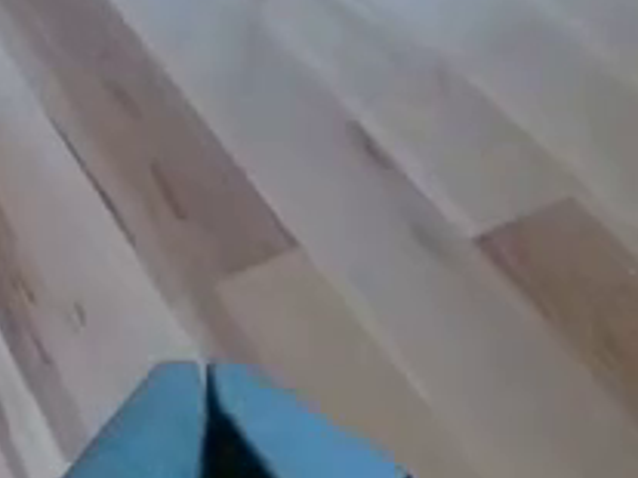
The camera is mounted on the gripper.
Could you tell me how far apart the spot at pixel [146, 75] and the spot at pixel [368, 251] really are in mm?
Roughly 100mm in a straight line.

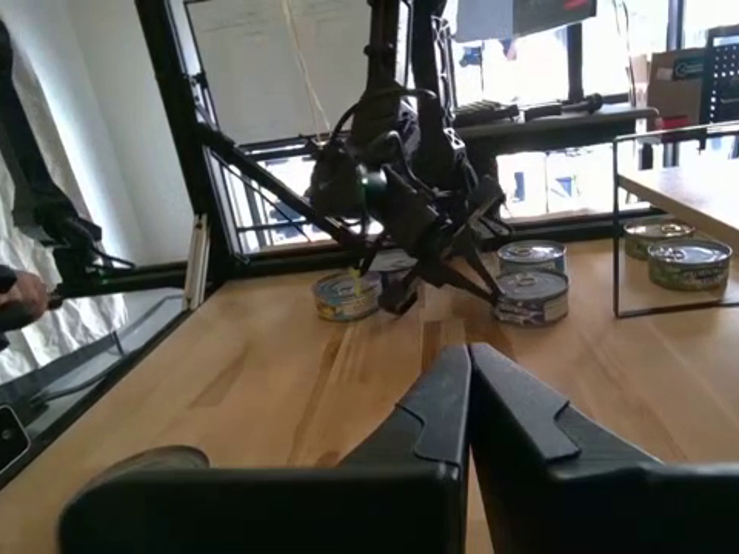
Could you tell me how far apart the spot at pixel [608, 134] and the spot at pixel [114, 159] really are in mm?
Roughly 2645mm in a straight line.

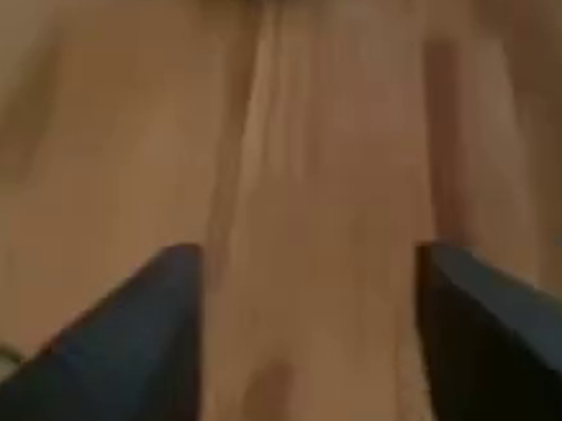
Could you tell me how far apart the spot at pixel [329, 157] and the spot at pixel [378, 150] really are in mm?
Roughly 24mm in a straight line.

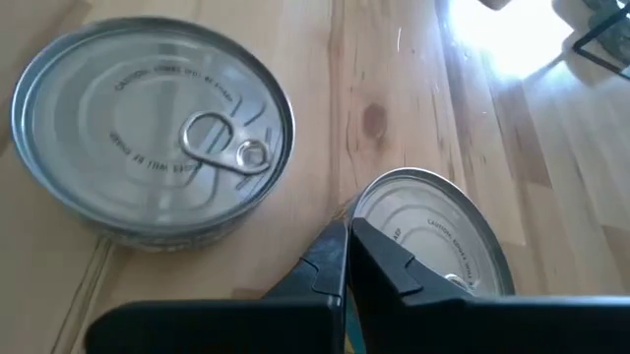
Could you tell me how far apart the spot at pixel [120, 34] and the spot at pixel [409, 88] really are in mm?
Roughly 170mm in a straight line.

